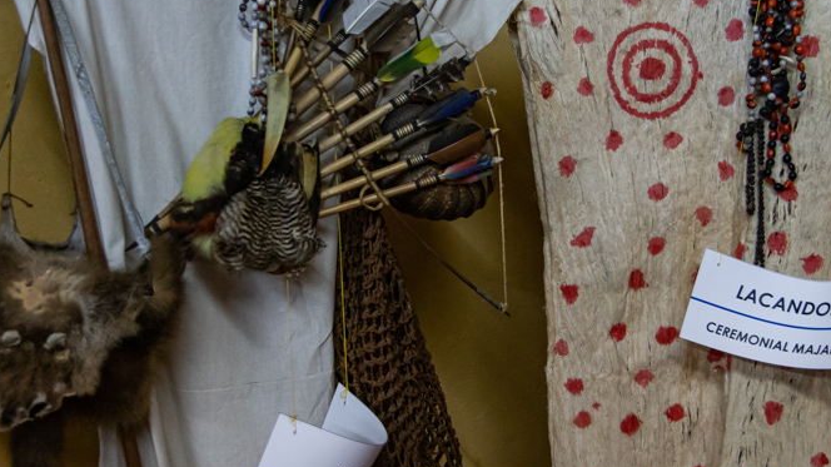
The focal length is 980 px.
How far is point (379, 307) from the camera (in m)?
1.32
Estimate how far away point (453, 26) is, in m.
1.34
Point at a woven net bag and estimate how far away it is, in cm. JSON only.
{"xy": [403, 403], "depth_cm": 134.3}
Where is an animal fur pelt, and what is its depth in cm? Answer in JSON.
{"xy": [46, 359], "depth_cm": 107.0}
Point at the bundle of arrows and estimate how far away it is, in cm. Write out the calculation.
Position in the image: (331, 122)
Edge pixels: (183, 237), (446, 34)
Size in pixels = √((446 − 183)² + (237 − 34)²) = 332 px
Actual size ≈ 41.7 cm
Depth = focal length × actual size ÷ size in pixels = 980 × 41.7 ÷ 332 = 123.1 cm
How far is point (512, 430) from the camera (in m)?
1.90
